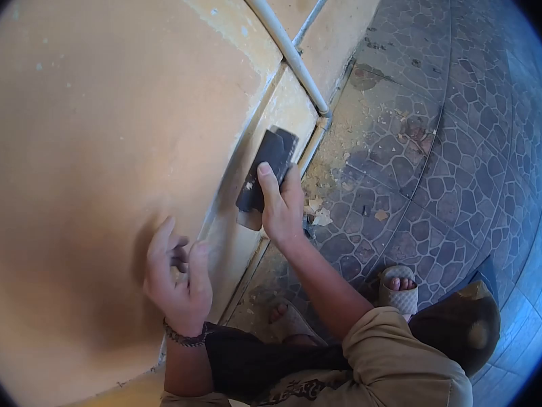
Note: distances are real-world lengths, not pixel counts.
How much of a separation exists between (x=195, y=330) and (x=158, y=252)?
11.3 cm

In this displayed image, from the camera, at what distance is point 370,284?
491mm

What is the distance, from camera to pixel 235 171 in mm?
332

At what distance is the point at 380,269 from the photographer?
482mm

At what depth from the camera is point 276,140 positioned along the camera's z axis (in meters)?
0.265

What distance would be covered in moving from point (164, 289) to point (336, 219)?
453mm

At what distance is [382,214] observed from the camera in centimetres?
48.1

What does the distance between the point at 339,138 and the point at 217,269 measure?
1.481 feet

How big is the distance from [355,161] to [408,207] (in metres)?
0.189

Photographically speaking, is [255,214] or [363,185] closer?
[255,214]

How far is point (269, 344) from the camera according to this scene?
39.6 cm

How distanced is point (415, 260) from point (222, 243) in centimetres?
49.1

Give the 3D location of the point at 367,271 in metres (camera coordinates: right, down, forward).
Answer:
(0.260, 0.181, 0.498)

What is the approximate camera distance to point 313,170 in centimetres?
55.2

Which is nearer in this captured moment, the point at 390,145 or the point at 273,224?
the point at 273,224

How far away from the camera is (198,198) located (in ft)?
0.933

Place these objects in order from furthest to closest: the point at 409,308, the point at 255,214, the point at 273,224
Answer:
the point at 409,308 > the point at 255,214 > the point at 273,224

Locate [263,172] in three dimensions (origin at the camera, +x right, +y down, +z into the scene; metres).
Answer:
(-0.009, -0.040, 0.265)

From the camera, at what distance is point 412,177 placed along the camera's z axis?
44.4 centimetres

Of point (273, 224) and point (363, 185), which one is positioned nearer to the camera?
point (273, 224)

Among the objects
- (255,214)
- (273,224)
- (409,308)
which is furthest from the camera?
(409,308)

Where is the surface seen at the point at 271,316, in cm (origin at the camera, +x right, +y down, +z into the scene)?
(0.6, 35.0, 57.7)

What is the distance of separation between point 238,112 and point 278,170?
0.321 ft
